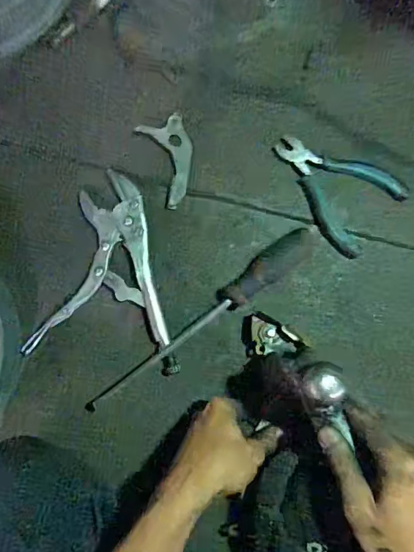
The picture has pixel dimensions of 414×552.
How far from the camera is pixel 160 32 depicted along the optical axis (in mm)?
551

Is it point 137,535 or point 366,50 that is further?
point 366,50

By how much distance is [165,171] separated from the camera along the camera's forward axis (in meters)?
0.529

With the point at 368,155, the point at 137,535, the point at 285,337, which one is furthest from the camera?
the point at 368,155

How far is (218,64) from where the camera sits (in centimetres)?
55.5

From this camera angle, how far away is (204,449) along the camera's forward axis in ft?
1.313

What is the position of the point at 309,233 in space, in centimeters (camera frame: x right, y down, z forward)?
(11.5, -4.8, 52.8)

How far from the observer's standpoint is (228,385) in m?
0.511

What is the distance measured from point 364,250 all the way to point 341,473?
0.842 ft

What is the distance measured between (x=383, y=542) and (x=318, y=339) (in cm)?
21.4

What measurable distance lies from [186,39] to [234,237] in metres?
0.250

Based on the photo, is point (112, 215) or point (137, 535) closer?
point (137, 535)

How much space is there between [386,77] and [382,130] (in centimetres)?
6.0

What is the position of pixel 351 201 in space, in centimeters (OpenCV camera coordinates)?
(16.3, -8.5, 53.2)

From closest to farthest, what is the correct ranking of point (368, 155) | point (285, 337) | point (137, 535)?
point (137, 535) → point (285, 337) → point (368, 155)

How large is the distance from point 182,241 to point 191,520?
0.284m

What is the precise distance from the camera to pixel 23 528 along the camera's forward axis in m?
0.394

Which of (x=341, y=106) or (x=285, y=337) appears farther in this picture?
(x=341, y=106)

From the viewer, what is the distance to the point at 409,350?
527 mm

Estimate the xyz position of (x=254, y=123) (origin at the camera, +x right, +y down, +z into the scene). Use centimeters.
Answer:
(5.5, -17.9, 54.5)

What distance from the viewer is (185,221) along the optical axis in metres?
0.531

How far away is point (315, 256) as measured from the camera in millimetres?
529

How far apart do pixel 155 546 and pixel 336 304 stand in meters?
0.309
